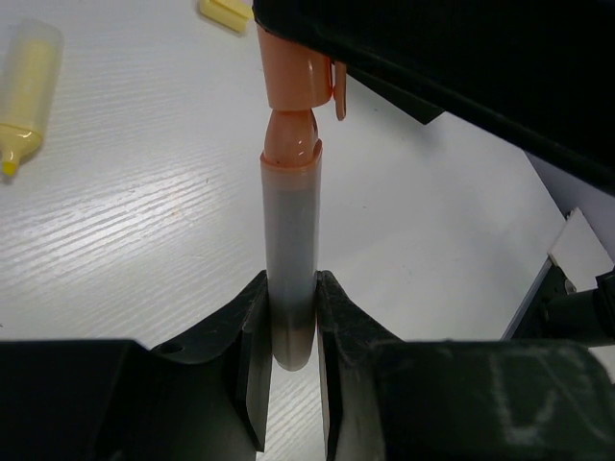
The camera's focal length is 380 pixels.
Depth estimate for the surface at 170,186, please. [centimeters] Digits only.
24.9

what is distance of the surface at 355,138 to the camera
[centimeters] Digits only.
37.5

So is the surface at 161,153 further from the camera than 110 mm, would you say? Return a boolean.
true

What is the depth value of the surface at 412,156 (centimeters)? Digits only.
42.1

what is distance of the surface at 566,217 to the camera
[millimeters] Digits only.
634

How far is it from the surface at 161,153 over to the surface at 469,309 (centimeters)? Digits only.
32.0

